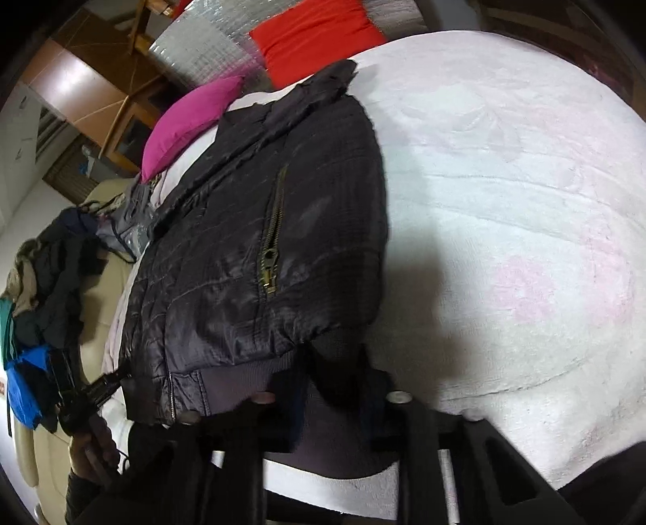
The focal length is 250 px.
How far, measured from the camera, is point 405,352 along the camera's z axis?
0.113 meters

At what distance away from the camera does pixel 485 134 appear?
0.140 m

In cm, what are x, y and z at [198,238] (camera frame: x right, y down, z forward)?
(-15.2, -5.5, 26.3)

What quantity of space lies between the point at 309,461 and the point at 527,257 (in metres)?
0.161

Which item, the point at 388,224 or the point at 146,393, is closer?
the point at 388,224

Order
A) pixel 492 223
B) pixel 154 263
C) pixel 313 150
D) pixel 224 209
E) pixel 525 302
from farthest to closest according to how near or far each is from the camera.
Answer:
pixel 154 263 > pixel 224 209 > pixel 313 150 > pixel 492 223 > pixel 525 302

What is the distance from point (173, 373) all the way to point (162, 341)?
36 mm

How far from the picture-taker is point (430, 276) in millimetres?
123

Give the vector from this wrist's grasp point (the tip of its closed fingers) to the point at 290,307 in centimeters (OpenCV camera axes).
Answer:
(-2.1, -2.4, 0.2)

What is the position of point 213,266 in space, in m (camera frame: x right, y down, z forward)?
(-0.100, -0.016, 0.203)

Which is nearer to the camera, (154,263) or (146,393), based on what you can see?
(146,393)

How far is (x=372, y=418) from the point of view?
72mm

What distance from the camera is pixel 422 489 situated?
41 mm

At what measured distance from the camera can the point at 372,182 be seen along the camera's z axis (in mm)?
146

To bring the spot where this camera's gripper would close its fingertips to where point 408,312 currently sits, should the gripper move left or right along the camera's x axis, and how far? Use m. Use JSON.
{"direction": "right", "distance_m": 0.040}

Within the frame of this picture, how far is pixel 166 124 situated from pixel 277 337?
2.692 ft

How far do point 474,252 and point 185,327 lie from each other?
0.220 metres

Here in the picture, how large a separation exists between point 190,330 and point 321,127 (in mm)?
228

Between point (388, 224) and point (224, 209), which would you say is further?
point (224, 209)

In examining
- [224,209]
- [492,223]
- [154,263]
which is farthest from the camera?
[154,263]

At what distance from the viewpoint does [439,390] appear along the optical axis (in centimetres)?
9.7

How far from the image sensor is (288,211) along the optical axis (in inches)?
6.87

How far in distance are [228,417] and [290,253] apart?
104 millimetres

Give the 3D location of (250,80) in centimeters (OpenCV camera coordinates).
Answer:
(-31.8, -85.4, 74.6)

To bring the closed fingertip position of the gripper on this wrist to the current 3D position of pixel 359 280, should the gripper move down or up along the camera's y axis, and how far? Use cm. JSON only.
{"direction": "up", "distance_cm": 3.8}

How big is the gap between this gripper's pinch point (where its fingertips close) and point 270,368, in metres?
0.042

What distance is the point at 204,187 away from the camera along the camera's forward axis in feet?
1.123
